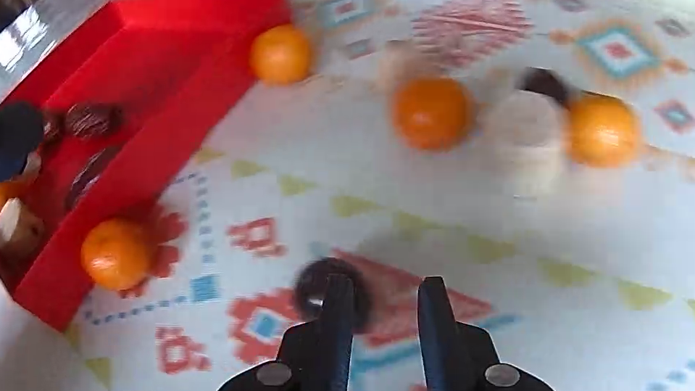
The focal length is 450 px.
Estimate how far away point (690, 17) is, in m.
0.237
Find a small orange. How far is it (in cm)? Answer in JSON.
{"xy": [432, 109], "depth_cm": 18.2}
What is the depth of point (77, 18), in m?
0.466
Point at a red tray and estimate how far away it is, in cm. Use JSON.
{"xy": [170, 59], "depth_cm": 30.4}
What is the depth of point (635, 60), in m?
0.217
